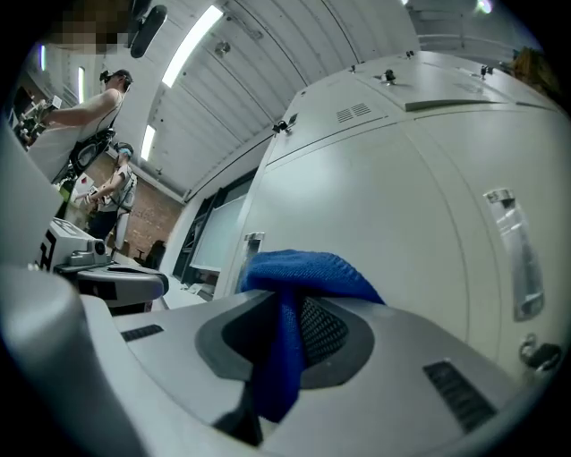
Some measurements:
What's the camera's distance to point <380, 275>, in metres? A rough figure will do. Format: JSON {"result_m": 0.1}
Say how much deeper point <198, 175> sits than point <224, 136>. [metres] A rough figure will do. Format: JSON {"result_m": 1.1}
In terms of distance to the camera, which is greater: point <326, 233> or point <191, 131>? Format: JSON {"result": "point <191, 131>"}
Hey, which is nearer the camera, point <217, 258> or point <182, 138>? Format: JSON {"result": "point <217, 258>"}
Kindly provide the distance between point <191, 131> and point <217, 258>. [metres] A rough figure will do. Format: JSON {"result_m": 2.6}
